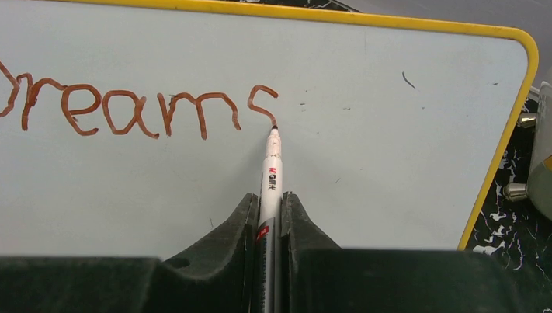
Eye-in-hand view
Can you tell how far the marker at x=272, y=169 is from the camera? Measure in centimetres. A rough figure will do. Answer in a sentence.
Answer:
The range from the camera to the marker at x=272, y=169 is 16cm.
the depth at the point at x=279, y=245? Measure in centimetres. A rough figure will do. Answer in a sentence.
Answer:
The estimated depth of the point at x=279, y=245 from the camera is 12cm.
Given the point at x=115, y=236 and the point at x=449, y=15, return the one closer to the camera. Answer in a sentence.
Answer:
The nearer to the camera, of the point at x=115, y=236 and the point at x=449, y=15, is the point at x=115, y=236.
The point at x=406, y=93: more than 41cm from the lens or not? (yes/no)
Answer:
no
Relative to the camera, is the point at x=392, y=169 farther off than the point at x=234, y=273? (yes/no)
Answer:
yes
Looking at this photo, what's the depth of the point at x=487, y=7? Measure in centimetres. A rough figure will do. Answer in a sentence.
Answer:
The distance between the lens and the point at x=487, y=7 is 47cm.
